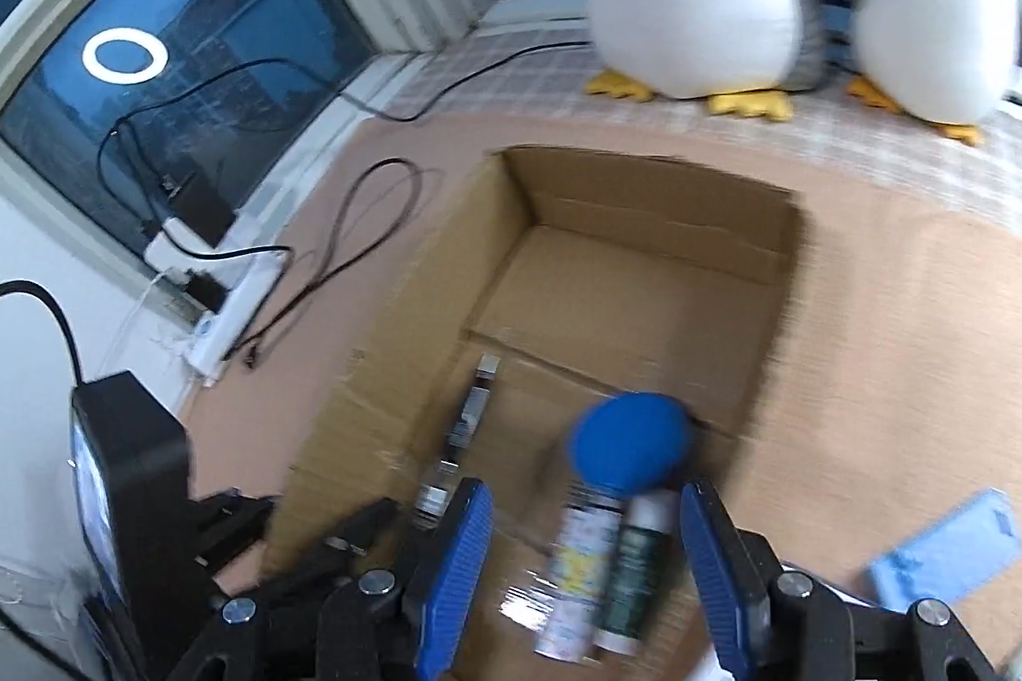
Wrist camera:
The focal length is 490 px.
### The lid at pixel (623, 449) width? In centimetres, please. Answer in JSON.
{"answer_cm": 5.2}

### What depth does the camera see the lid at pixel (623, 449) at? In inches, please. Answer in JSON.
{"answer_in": 7.8}

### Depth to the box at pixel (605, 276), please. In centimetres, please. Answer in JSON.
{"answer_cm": 25.9}

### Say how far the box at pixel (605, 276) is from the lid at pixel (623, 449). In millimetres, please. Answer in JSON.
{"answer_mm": 103}

